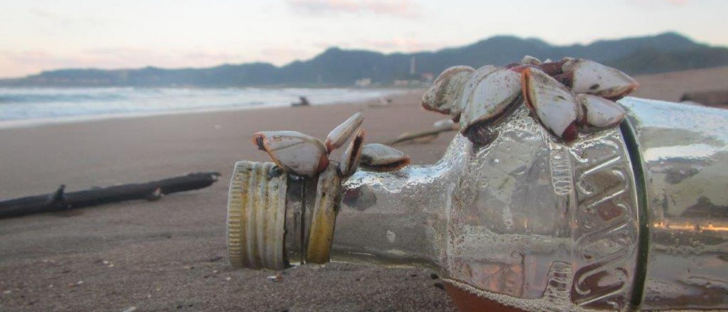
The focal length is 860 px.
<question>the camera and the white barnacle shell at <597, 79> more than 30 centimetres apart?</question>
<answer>no</answer>
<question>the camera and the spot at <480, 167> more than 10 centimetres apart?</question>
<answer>yes</answer>
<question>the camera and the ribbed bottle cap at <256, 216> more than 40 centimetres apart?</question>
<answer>no</answer>
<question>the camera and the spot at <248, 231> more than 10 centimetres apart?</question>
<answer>yes</answer>
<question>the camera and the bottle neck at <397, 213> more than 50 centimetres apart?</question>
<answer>no</answer>
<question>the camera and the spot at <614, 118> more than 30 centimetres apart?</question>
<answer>no</answer>
